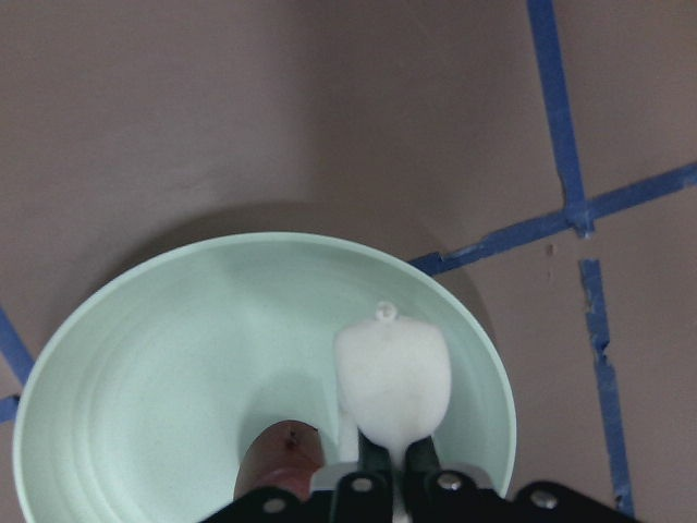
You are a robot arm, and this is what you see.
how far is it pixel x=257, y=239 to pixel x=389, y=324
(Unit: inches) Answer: Just about 2.8 in.
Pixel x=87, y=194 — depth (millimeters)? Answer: 204 mm from the camera.
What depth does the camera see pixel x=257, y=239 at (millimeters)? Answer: About 192 mm.
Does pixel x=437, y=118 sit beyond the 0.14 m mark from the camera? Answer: Yep
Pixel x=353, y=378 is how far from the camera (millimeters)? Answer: The camera is 140 mm from pixel x=353, y=378.
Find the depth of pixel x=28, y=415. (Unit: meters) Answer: It's 0.194 m away.
